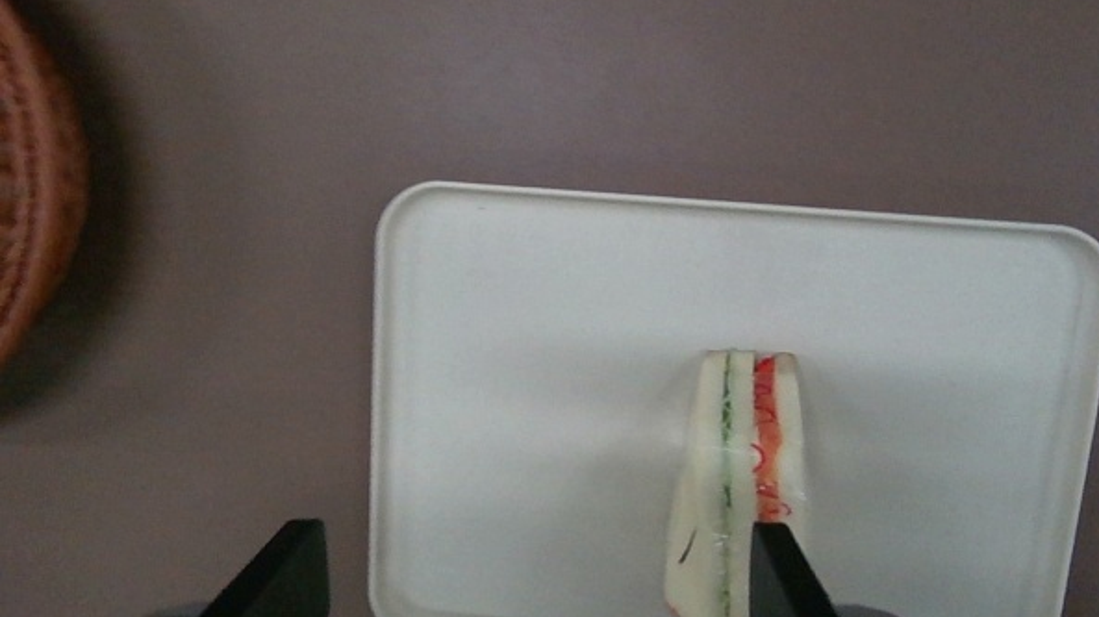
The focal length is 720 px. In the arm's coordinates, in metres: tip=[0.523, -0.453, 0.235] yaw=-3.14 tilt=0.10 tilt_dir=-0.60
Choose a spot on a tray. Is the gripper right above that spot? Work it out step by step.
Tray: at (521, 402)
Spot straight below the gripper: (608, 352)
Error right in the picture ≈ -0.048 m
Error up in the picture ≈ -0.028 m
Picture right, in the arm's axes = (cos(yaw), sin(yaw)) = (cos(-3.14), sin(-3.14)) = (-1.000, -0.002)
Picture up, in the arm's axes = (-sin(yaw), cos(yaw)) = (0.002, -1.000)
Move = error right · picture right + error up · picture up = -0.048 · (-1.000, -0.002) + (-0.028) · (0.002, -1.000) = (0.048, 0.028) m
Goal = tip + move = (0.523, -0.453) + (0.048, 0.028) = (0.571, -0.425) m
Length of the move = √(0.048² + 0.028²) = 0.056 m
Lined up (within 0.02 m)? 0.056 ≥ 0.02, so no
